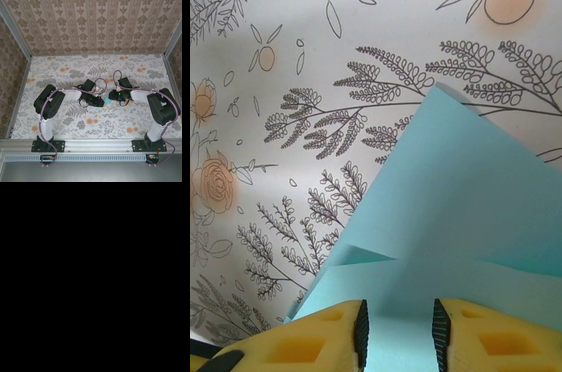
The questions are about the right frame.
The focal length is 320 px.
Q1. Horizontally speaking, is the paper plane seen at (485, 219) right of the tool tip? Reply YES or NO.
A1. YES.

